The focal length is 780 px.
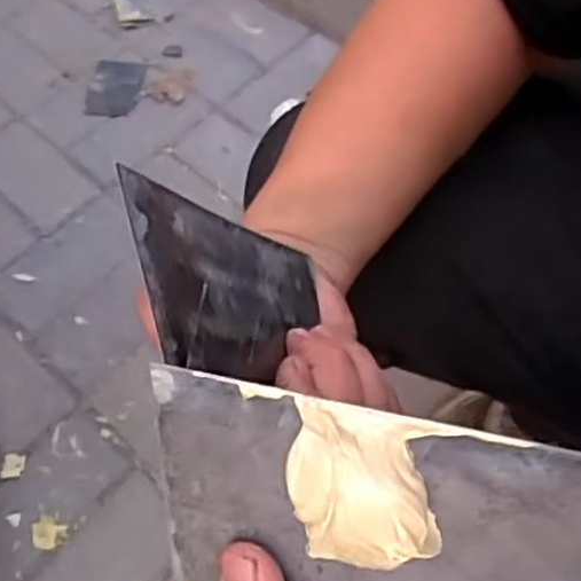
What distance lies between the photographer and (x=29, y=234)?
0.969m

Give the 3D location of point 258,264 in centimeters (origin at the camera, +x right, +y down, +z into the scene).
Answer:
(-1.3, -1.1, 31.1)

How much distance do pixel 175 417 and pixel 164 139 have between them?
0.854 meters

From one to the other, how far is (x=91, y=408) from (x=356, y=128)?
0.580 metres

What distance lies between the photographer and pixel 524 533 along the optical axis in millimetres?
220

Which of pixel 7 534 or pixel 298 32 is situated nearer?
pixel 7 534

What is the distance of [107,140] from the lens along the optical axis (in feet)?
3.434

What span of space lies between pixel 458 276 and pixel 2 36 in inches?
36.59

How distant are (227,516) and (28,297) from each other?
748mm

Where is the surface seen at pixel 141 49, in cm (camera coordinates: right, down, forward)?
(-21.6, -34.9, 111.0)

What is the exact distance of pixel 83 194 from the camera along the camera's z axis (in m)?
0.987

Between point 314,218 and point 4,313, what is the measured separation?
65.8 cm

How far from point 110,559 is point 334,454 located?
0.641 m

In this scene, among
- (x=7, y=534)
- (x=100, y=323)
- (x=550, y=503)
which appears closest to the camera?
(x=550, y=503)

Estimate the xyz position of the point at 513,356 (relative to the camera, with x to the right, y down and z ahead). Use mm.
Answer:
(128, 38, 450)

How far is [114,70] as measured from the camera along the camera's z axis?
109.3cm

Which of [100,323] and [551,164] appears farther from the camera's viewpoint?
[100,323]

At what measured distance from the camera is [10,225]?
38.38 inches

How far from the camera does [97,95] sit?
1.071 m

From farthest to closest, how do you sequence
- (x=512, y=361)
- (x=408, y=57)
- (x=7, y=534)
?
(x=7, y=534) → (x=512, y=361) → (x=408, y=57)

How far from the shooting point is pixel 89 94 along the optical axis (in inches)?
42.15

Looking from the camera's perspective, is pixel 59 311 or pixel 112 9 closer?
pixel 59 311

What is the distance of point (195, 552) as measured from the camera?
249 millimetres
